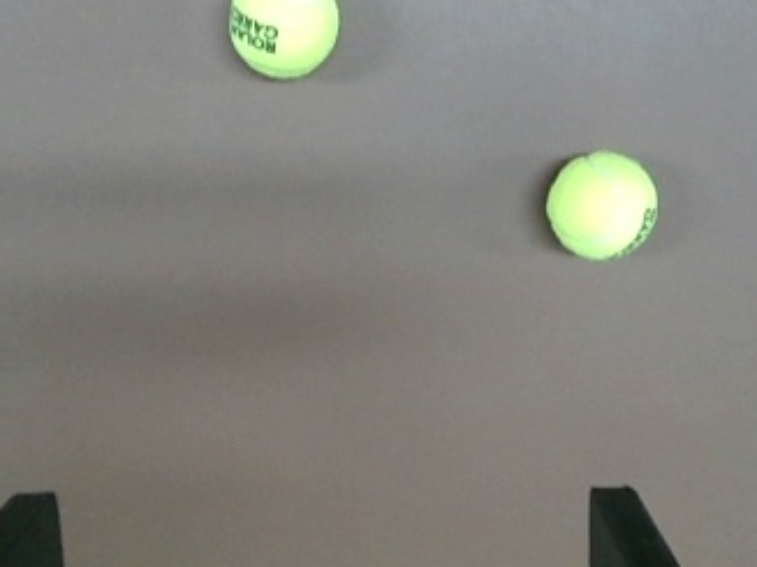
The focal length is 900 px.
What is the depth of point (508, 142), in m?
0.599
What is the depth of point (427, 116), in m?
0.597
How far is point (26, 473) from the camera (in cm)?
63.7
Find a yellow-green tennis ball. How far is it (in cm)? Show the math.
Location: (283, 8)
Opposite edges: (230, 20), (339, 20)
Apparent span = 339 - 230 = 109 px
Actual span ≈ 6.5 cm
Depth = focal length · actual span / apparent span = 900 · 6.5 / 109 = 53.7 cm
